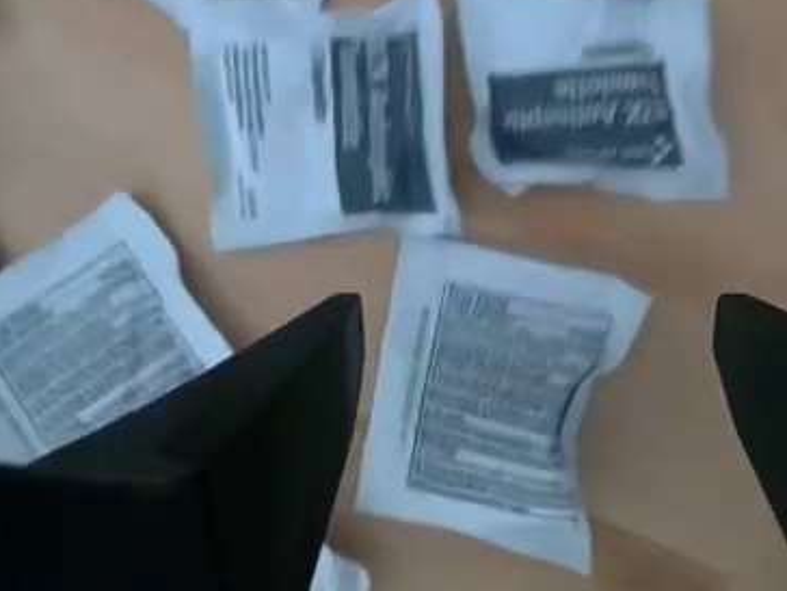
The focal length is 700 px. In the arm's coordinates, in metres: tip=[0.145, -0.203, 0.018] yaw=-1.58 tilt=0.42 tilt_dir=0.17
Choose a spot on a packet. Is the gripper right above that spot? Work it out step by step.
Packet: pixel (587, 57)
Going straight down, the gripper lands at: (547, 313)
Offset right in the picture: about 0.009 m
Offset up in the picture: about 0.049 m
Picture right, in the arm's axes = (cos(yaw), sin(yaw)) = (cos(-1.58), sin(-1.58)) = (-0.009, -1.000)
Picture up, in the arm's axes = (-sin(yaw), cos(yaw)) = (1.000, -0.009)
Move = offset right * picture right + offset up * picture up = 0.009 * (-0.009, -1.000) + 0.049 * (1.000, -0.009) = (0.049, -0.009) m
New position = tip + move = (0.145, -0.203) + (0.049, -0.009) = (0.194, -0.212) m
Distance to move = sqrt(0.049^2 + (-0.009)^2) = 0.050 m
Lined up (within 0.02 m)? 0.050 >= 0.02, so no
